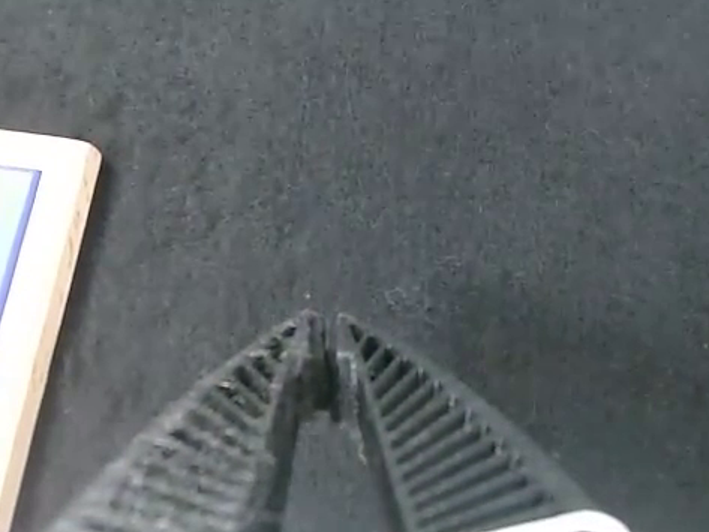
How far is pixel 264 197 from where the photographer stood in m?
0.180

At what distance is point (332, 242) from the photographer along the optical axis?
177 millimetres

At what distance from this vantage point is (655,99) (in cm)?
18.3

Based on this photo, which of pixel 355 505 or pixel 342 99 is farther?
pixel 342 99

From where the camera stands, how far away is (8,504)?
162 mm

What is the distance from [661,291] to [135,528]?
138 mm

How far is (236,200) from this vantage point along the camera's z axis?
0.591 ft

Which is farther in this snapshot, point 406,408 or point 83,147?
point 83,147

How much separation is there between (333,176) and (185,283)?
1.87 inches

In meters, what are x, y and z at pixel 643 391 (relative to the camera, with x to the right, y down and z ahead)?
(0.071, 0.031, 0.165)

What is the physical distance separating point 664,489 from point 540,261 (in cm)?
6.1

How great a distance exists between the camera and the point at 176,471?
92 mm

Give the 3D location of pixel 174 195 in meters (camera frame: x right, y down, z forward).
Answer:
(-0.047, -0.019, 0.181)

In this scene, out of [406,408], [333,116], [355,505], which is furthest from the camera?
[333,116]

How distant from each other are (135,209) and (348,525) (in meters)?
0.096

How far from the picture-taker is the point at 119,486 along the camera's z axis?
8.9 centimetres

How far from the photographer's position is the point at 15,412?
0.163 metres

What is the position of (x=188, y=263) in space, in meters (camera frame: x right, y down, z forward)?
(-0.043, -0.001, 0.177)

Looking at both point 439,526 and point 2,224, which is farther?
point 2,224

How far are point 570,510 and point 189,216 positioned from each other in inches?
4.94

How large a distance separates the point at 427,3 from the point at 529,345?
100 mm

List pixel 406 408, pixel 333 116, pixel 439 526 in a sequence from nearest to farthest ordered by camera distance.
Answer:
pixel 439 526 → pixel 406 408 → pixel 333 116

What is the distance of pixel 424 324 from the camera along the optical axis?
17.1 cm
